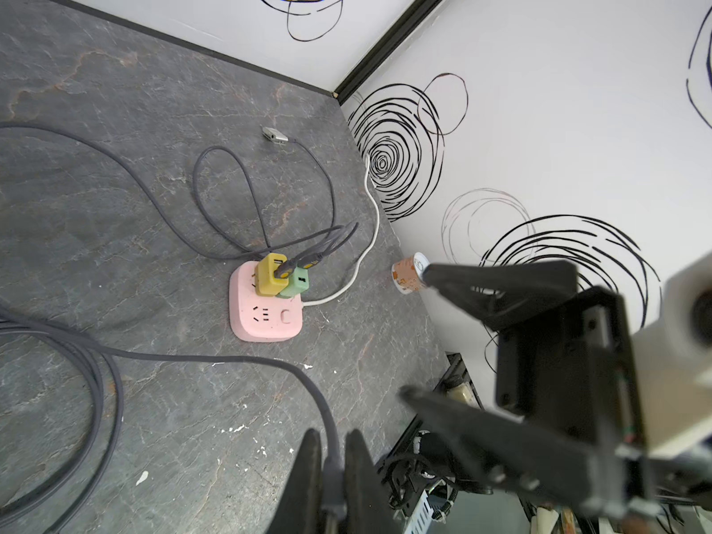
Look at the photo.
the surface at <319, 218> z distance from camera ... 57 centimeters.
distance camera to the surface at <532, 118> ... 63 centimeters.
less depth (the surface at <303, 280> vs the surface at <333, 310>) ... The surface at <303, 280>.
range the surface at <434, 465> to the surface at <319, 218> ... 45 centimeters.
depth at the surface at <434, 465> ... 50 centimeters.
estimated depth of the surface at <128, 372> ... 27 centimeters.
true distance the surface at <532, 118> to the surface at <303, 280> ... 57 centimeters.
